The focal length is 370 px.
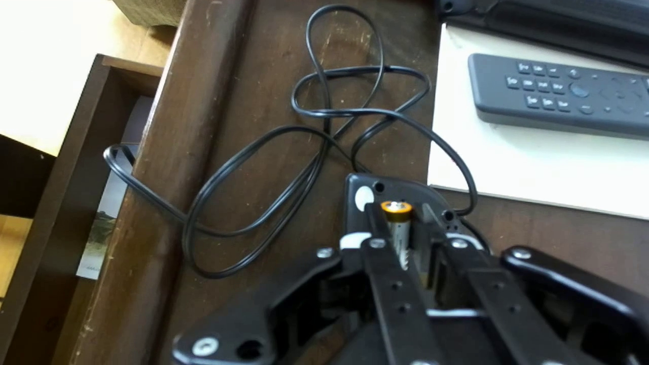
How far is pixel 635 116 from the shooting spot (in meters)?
0.22

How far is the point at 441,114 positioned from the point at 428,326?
7.49 inches

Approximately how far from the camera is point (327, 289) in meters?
0.12

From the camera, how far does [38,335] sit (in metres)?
0.36

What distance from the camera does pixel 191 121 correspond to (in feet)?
0.74

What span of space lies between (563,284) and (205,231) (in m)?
0.16

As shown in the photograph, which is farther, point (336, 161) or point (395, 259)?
point (336, 161)

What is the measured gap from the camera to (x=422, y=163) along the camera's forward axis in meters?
0.24

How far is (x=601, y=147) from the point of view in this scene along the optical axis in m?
0.24

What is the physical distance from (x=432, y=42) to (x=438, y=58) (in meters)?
0.01

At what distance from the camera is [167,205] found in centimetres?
19.8

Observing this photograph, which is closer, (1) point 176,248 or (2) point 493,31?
(1) point 176,248

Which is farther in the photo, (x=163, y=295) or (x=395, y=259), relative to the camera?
(x=163, y=295)

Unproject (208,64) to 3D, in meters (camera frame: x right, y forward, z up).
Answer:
(-0.074, 0.233, 0.075)

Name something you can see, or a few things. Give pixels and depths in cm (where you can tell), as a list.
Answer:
- remote (557, 96): 21.8 cm
- battery (399, 230): 16.0 cm
- looped black cord (324, 126)
- black alarm clock (403, 188): 19.8 cm

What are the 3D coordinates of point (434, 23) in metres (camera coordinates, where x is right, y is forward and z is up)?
(0.075, 0.262, 0.113)

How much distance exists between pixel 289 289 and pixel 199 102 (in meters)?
0.17

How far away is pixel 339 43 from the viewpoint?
0.840ft
